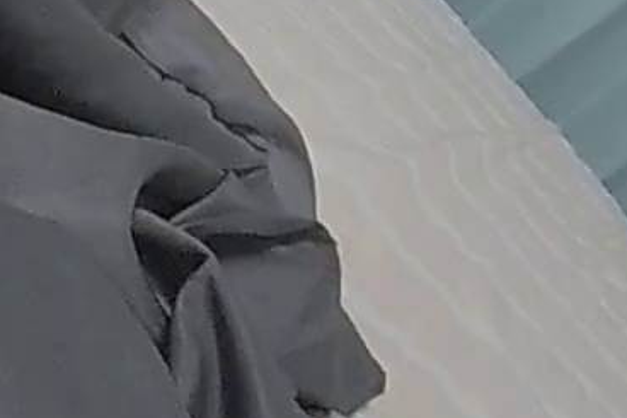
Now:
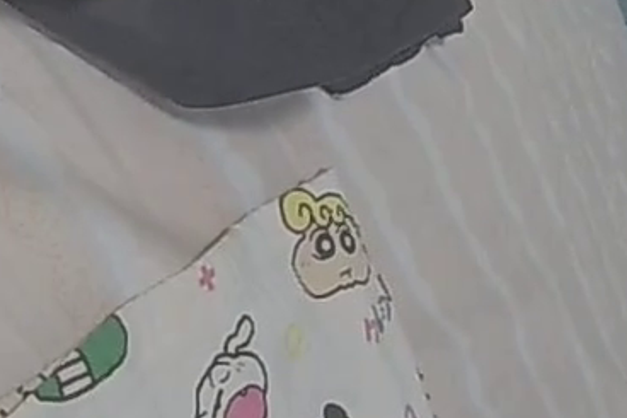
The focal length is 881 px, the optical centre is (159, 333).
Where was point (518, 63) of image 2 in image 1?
[490, 368]
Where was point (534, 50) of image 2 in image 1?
[511, 335]
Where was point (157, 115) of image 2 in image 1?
out of view
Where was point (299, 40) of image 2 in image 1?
out of view
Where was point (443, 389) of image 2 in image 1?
out of view
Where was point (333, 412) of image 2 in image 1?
out of view
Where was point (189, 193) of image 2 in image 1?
out of view
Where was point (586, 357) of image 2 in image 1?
out of view
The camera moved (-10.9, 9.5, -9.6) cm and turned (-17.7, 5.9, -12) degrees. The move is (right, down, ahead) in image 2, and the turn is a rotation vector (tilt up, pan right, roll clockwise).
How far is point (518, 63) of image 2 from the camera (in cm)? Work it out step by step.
Match in image 1: (490, 368)
Lens distortion: too large to triangulate
Depth ≈ 59.0 cm
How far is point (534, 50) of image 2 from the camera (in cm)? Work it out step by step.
Match in image 1: (511, 335)
Lens distortion: too large to triangulate
Depth ≈ 63.2 cm
